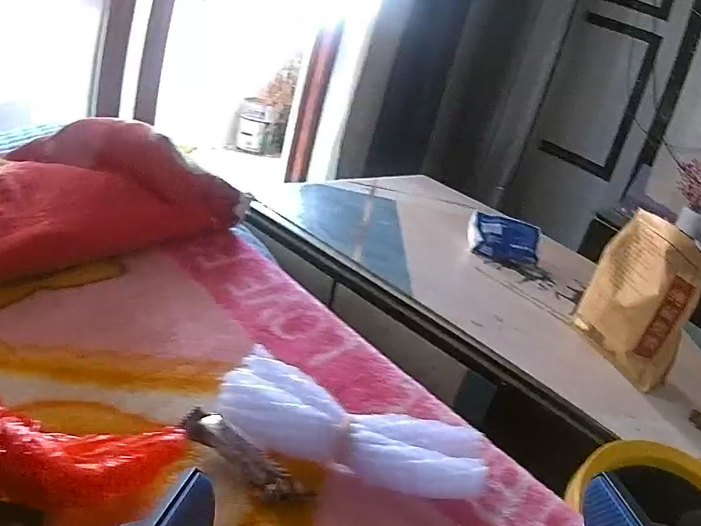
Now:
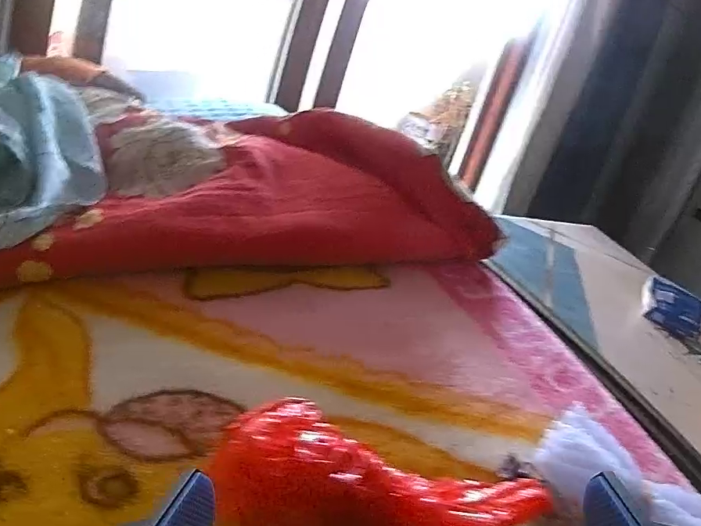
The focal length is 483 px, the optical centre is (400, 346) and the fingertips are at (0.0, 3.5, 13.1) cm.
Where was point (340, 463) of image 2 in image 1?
out of view
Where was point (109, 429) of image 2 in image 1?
out of view
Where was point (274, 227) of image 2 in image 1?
[11, 244]
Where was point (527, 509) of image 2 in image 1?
[152, 455]
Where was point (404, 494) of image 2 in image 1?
[35, 452]
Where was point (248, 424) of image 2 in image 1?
out of view
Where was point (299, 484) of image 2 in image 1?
out of view
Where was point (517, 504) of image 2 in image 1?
[138, 450]
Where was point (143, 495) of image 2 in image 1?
out of view
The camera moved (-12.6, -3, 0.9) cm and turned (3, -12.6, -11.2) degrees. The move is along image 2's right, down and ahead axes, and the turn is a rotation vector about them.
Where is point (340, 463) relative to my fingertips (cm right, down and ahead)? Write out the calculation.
In image 1: out of view, so can't triangulate
Depth ≈ 16.8 cm
Right of the camera = (x - centre x) * depth / focal length = (340 - 400) * 16.8 / 483 = -2.1 cm
Down from the camera = (y - centre y) * depth / focal length = (463 - 346) * 16.8 / 483 = 4.1 cm
From the fingertips = (right, down, depth) - fingertips = (-2.1, 4.1, 16.8) - (0.0, 3.5, 13.1) = (-2.1, 0.6, 3.7) cm
Is that point where the fingertips would close? no
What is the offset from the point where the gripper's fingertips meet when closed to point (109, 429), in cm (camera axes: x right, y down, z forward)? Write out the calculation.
In image 1: out of view, so can't triangulate
Depth ≈ 20.1 cm
Right of the camera ≈ -14.1 cm
Down from the camera ≈ 4.0 cm
From the fingertips = (right, down, depth) - fingertips = (-14.1, 4.0, 20.1) - (0.0, 3.5, 13.1) = (-14.1, 0.5, 7.0) cm
Is that point where the fingertips would close? no
